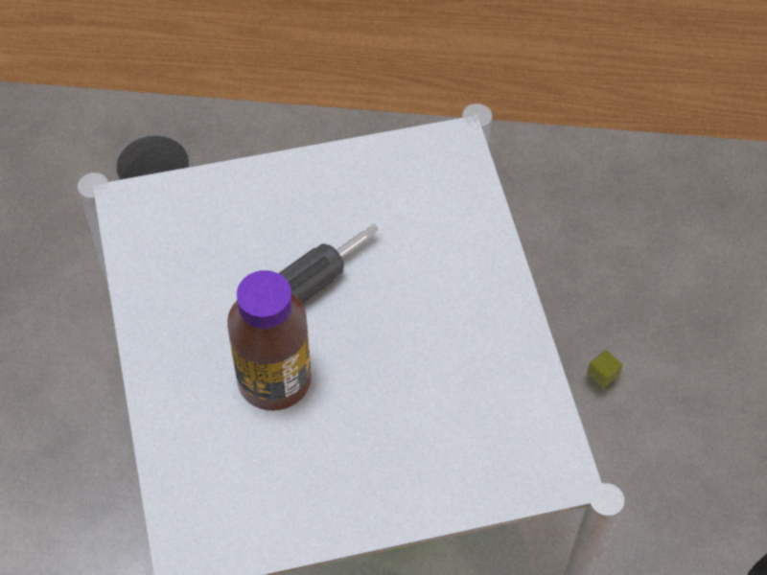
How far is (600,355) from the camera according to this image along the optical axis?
3.861 feet

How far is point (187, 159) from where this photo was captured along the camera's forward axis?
1179mm

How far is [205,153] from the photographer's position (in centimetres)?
130.4

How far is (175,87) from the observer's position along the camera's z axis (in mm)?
2435

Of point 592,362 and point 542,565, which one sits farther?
point 592,362

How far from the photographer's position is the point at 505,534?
1110 millimetres

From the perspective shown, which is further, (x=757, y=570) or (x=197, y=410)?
(x=757, y=570)

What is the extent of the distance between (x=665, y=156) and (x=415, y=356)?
0.517 m

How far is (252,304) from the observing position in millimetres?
781

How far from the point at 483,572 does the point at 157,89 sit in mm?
1521

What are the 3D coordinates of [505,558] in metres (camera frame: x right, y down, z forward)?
(0.094, 0.209, 1.100)

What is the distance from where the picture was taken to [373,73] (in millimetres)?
2455

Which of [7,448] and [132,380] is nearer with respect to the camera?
[132,380]

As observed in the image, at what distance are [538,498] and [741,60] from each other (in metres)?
1.805

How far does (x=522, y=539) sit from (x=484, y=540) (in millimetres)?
30

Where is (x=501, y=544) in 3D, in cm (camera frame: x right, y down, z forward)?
(9.2, 19.9, 110.5)

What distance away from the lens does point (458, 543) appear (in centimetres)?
110.6
